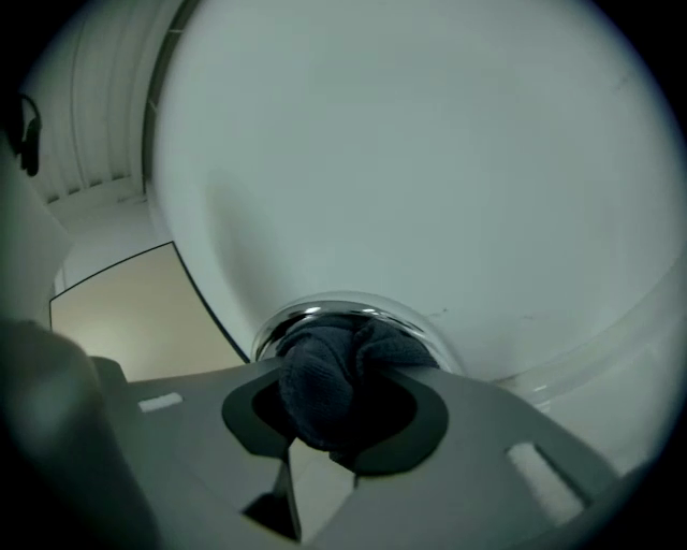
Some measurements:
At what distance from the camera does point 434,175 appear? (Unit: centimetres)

11.1 centimetres.

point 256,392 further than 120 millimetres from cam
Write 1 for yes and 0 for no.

0

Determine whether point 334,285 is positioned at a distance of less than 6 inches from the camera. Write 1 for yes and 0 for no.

0

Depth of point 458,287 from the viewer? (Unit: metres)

0.134 metres.

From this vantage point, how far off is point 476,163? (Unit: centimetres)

9.1 centimetres.

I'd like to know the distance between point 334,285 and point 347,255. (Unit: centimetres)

4.7 centimetres.

